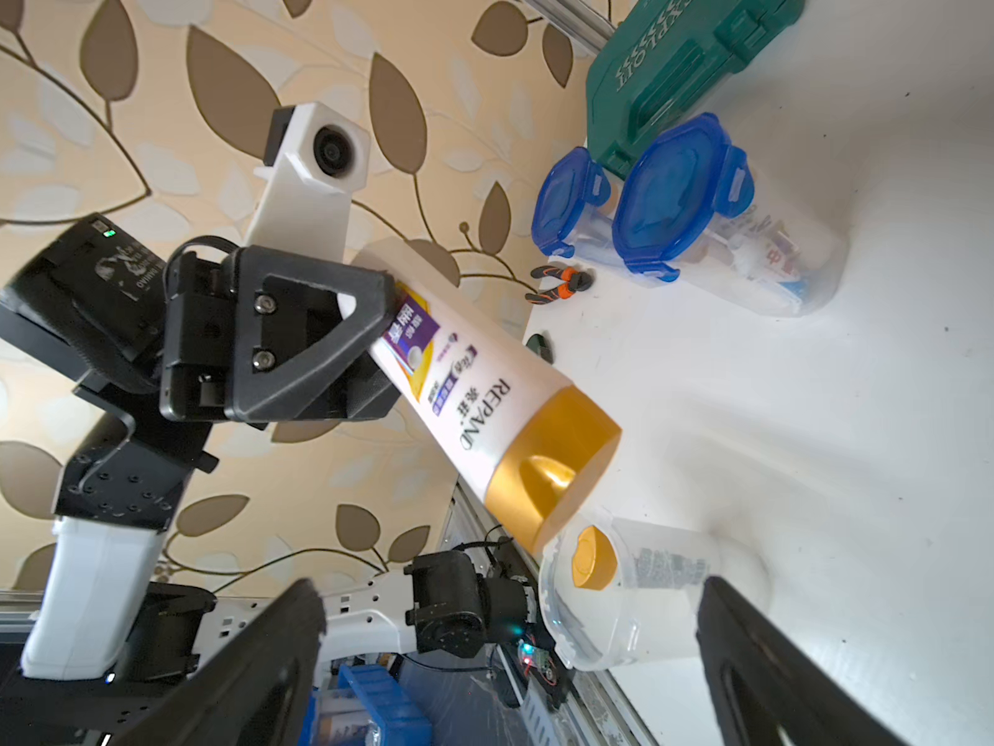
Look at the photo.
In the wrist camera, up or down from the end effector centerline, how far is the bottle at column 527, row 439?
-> up by 1.7 centimeters
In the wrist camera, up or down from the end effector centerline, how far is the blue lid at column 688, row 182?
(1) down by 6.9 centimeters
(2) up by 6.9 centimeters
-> 2
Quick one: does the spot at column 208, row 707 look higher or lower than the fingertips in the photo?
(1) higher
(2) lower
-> 2
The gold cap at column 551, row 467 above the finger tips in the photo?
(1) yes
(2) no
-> 1
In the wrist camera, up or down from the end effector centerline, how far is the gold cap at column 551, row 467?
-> up by 1.2 centimeters
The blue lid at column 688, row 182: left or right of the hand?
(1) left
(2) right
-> 2
